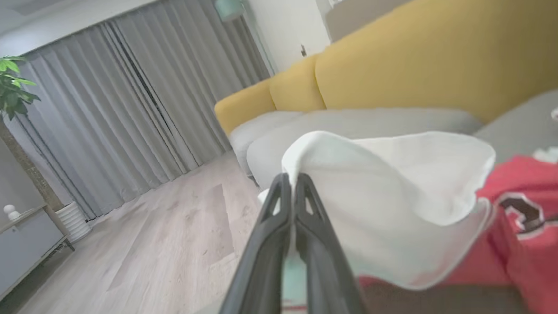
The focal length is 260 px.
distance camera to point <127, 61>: 3153 millimeters
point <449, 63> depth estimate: 737 millimeters
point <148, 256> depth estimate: 1552 millimeters
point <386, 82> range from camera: 1030 millimeters
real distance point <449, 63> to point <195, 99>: 3141 millimeters
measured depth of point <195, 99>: 3412 millimeters
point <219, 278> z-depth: 1052 millimeters
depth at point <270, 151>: 1140 millimeters
